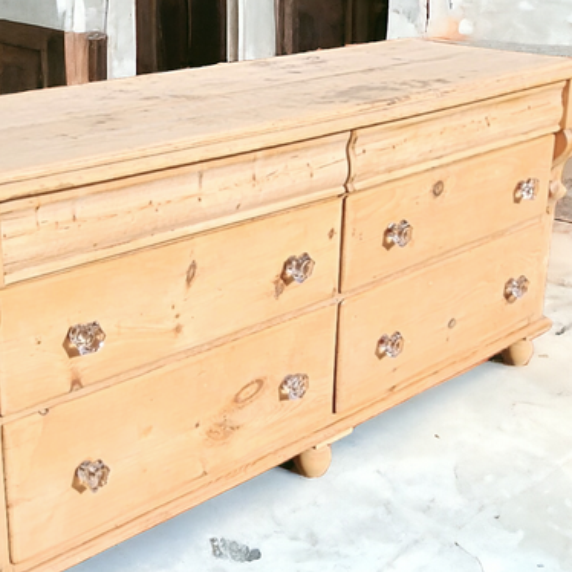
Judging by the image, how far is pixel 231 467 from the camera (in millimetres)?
2467

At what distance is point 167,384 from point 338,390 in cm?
60

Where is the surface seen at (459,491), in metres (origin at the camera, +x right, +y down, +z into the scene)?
(0.43, 0.51, 2.75)

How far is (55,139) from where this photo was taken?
6.84 ft

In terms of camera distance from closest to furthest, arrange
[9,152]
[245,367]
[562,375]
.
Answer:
1. [9,152]
2. [245,367]
3. [562,375]

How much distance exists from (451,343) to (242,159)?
1066 millimetres

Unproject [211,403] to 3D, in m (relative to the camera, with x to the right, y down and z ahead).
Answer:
(-0.16, 0.25, 2.37)

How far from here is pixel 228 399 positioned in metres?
2.41

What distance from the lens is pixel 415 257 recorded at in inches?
111

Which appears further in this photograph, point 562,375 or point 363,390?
point 562,375

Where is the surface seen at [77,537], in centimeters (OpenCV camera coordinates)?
(-42, 51, 216)

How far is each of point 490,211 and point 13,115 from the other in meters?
1.37

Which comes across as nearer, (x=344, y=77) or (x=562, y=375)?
(x=344, y=77)

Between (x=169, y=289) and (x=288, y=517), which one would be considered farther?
(x=288, y=517)

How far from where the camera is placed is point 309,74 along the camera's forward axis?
9.48ft

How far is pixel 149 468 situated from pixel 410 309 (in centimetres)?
91

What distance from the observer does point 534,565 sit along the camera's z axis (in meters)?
2.45

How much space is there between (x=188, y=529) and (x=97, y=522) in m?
0.39

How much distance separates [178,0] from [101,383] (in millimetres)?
4717

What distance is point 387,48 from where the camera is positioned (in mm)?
3374

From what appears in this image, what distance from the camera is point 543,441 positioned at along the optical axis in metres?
3.02

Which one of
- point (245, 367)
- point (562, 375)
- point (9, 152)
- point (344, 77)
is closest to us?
point (9, 152)

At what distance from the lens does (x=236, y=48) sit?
5689 millimetres
